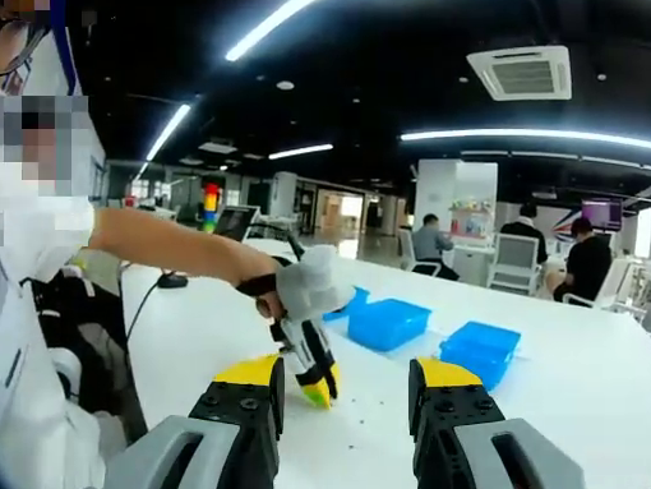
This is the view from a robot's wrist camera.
how far the spot at pixel (439,13) from the spot at pixel (305,130)
A. 1.85 m
B. 3.52 m
Answer: B. 3.52 m
What distance separates the spot at pixel (439,13) from the camera?
A. 4.91 m
B. 0.75 m
C. 1.41 m
D. 2.63 m
Answer: C. 1.41 m
Need to know how much deeper the spot at pixel (434,22) is than the spot at pixel (232,307).
A. 1.67 m
B. 0.89 m
C. 0.48 m
D. 3.13 m
Answer: B. 0.89 m
the camera and the spot at pixel (175,400) less than 0.4 m apart?
A. Yes
B. No
Answer: A. Yes
